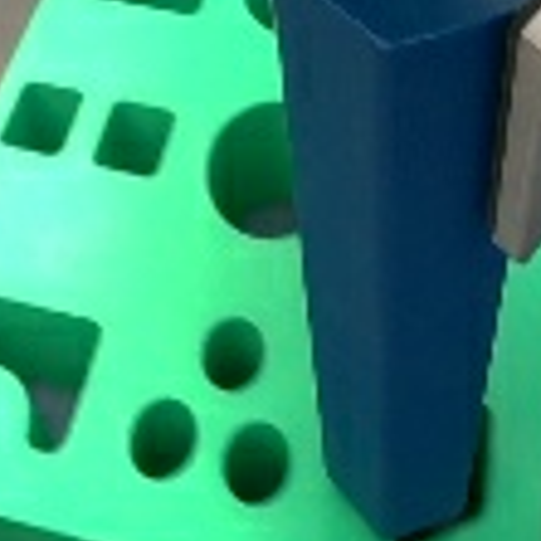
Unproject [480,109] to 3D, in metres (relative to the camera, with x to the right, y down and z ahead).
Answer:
(0.034, -0.020, 0.121)

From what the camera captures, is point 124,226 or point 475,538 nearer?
point 475,538

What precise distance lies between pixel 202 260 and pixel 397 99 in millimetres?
176

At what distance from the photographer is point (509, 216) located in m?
0.130

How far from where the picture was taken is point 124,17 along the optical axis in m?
0.344

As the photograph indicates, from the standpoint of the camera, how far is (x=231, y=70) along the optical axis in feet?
1.069

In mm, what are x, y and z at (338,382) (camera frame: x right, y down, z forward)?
(17, 21, 187)

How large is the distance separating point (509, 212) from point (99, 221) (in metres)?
0.197

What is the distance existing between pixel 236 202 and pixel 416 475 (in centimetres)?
16.6

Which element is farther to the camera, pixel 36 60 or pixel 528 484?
pixel 36 60

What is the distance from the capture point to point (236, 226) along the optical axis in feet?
1.147

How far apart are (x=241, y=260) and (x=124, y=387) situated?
54 millimetres

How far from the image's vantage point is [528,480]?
0.240 metres

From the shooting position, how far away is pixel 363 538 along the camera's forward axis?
0.778ft

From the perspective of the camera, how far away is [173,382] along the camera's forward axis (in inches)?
10.43

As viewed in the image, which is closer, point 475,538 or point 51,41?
point 475,538

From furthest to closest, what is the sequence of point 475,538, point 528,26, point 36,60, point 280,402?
point 36,60 > point 280,402 > point 475,538 > point 528,26

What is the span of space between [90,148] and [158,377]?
8.5 cm

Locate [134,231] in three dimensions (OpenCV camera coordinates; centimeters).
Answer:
(-5.0, -1.1, 29.3)

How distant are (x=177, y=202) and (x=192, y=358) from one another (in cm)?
5.2

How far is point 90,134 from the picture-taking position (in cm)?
31.5

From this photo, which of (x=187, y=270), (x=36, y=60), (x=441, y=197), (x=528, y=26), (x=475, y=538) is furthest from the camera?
(x=36, y=60)

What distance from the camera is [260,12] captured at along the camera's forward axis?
1.205 ft
